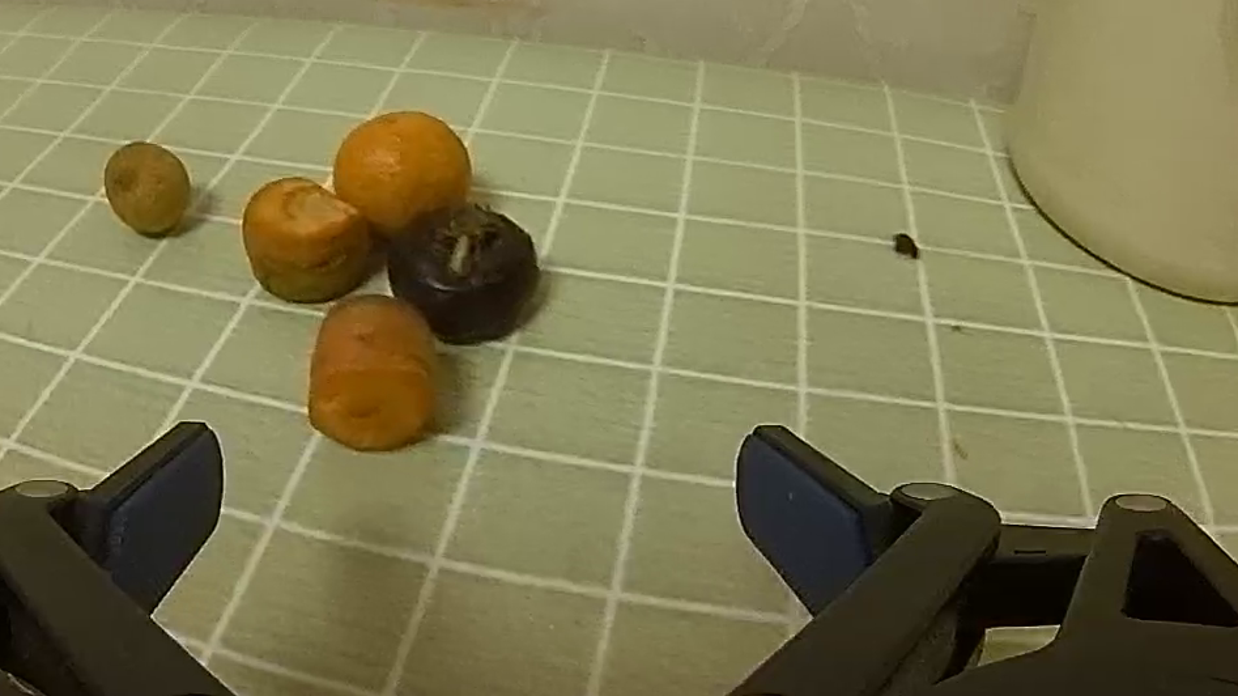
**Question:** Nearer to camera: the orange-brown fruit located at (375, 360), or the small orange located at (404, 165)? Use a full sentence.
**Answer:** Measured from the camera, the closer of the orange-brown fruit located at (375, 360) and the small orange located at (404, 165) is the orange-brown fruit.

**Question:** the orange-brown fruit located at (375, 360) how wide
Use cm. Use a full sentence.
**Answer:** Measured across, the orange-brown fruit located at (375, 360) comes to 2.8 cm.

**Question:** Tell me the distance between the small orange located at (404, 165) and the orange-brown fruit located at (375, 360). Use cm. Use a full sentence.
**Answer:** The distance separating the small orange located at (404, 165) and the orange-brown fruit located at (375, 360) is roughly 7.5 cm.

